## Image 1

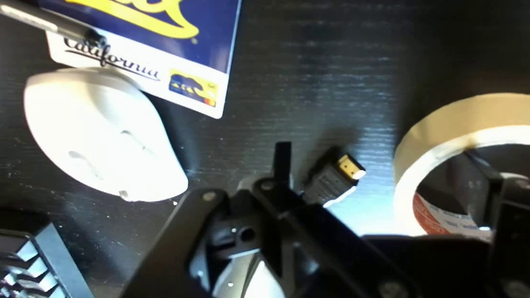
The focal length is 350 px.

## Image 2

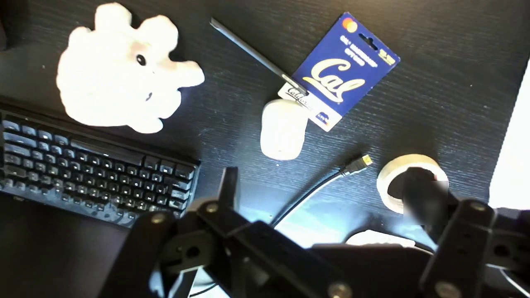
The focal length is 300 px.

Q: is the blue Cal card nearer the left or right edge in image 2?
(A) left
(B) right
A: (B)
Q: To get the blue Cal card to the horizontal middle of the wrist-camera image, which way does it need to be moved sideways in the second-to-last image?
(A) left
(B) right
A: (B)
